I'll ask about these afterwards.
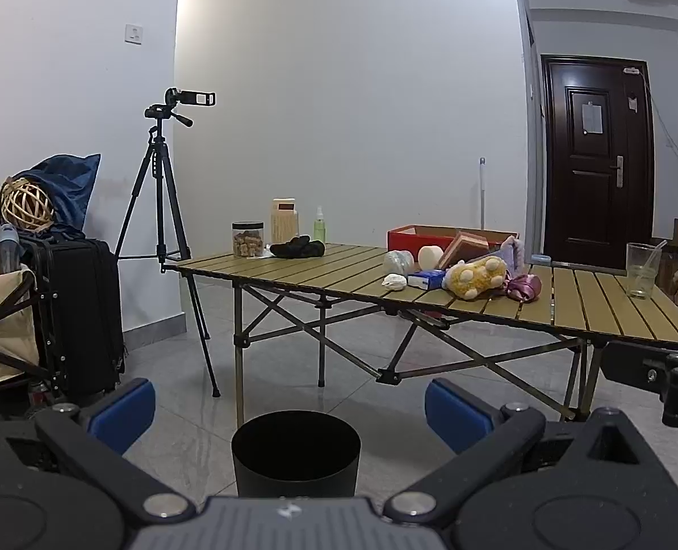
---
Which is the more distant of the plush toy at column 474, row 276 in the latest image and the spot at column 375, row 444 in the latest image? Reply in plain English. It's the spot at column 375, row 444 in the latest image.
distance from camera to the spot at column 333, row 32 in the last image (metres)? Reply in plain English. Looks like 2.38 m.
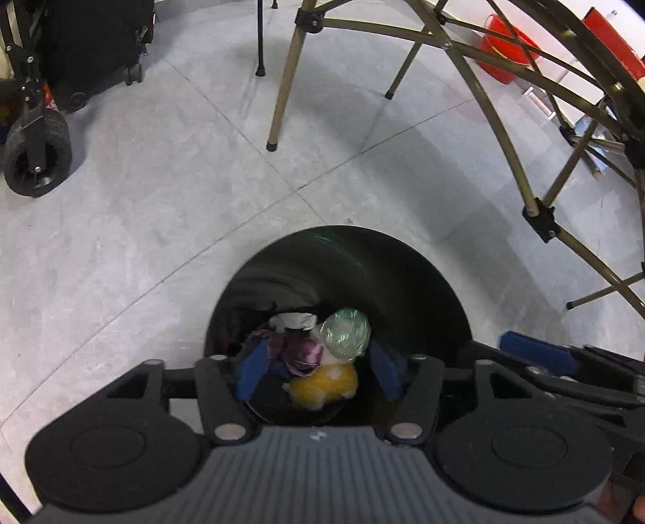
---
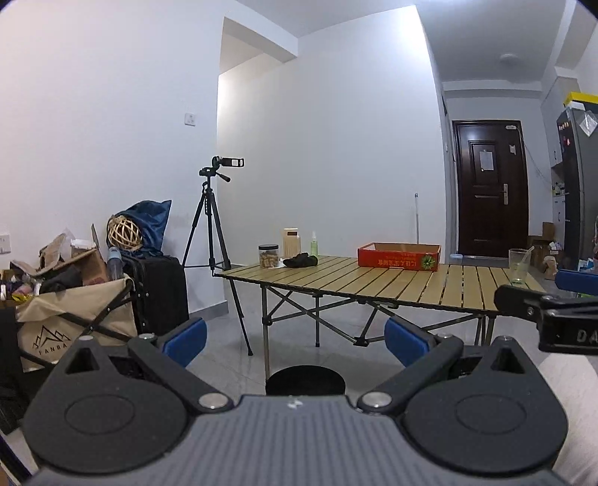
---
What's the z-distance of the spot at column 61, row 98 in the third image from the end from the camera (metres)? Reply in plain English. 1.24 m or so.
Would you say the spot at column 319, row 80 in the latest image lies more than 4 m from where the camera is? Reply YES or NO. NO.
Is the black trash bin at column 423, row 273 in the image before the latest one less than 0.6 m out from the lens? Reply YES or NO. YES.
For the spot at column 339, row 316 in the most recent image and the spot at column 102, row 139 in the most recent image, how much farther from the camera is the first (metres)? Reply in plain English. 0.70 m, approximately.
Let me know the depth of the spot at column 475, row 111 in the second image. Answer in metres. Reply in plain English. 0.87 m from the camera.
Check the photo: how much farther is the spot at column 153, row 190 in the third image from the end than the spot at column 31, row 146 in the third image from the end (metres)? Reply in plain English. Approximately 0.51 m.
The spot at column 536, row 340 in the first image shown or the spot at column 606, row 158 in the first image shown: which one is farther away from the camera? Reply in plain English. The farther one is the spot at column 606, row 158 in the first image shown.
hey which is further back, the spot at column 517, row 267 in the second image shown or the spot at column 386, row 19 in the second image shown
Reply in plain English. I think the spot at column 386, row 19 in the second image shown.
